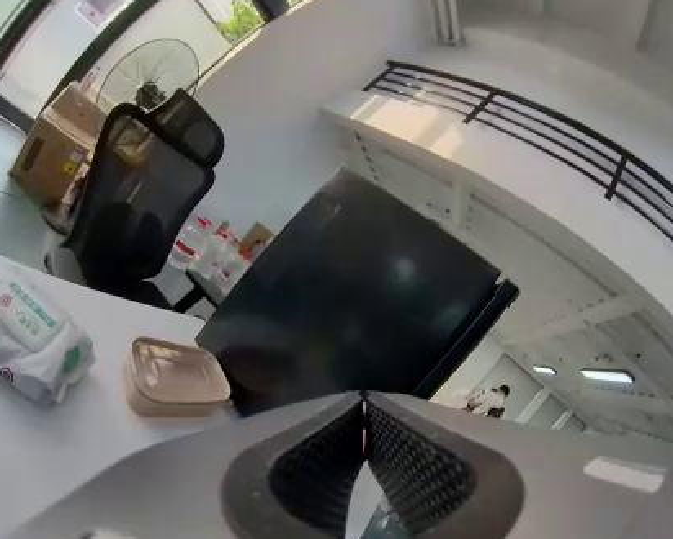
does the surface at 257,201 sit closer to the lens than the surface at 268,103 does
No.

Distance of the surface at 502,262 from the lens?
About 284 cm.

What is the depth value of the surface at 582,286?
About 181 cm.

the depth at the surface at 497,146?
About 174 cm.

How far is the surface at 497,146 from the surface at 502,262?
About 168 cm.

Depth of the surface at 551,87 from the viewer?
About 183 cm.

